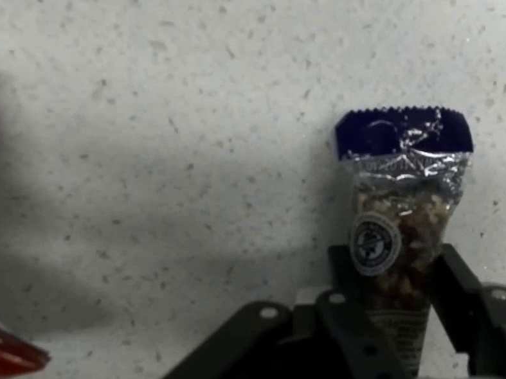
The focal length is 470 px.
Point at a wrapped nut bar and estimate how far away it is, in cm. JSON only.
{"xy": [404, 251], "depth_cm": 14.3}
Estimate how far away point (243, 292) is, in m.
0.176
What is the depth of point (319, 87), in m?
0.154
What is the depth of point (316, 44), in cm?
15.0
